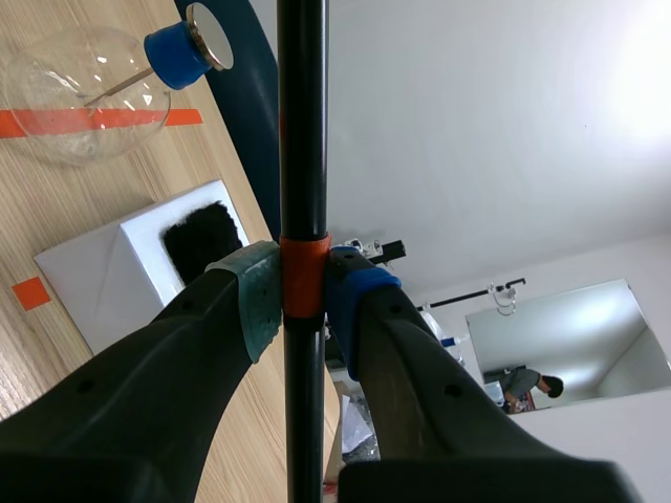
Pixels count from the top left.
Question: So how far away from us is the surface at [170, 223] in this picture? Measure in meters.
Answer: Maybe 0.31 meters.

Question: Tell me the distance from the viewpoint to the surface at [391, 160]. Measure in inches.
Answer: Roughly 66 inches.

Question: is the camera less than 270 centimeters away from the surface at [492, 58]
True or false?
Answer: true

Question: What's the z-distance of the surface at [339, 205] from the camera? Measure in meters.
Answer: 1.89 meters.

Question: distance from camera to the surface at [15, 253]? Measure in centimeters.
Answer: Its depth is about 27 centimeters.

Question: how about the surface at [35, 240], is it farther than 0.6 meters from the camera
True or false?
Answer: false

